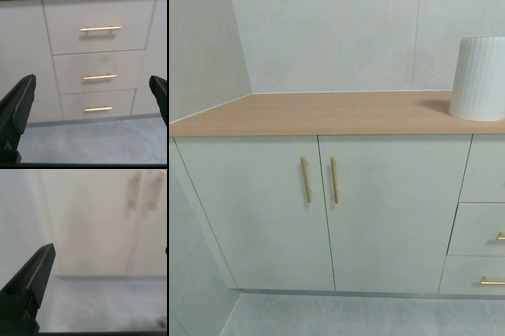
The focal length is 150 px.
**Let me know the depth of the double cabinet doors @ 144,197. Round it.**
0.58 m

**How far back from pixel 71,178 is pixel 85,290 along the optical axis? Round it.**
0.45 m

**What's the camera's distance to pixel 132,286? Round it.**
1.01 m

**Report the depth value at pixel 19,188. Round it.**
0.55 m

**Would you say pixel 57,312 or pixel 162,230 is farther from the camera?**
pixel 57,312

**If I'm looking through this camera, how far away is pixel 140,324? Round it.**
0.83 m

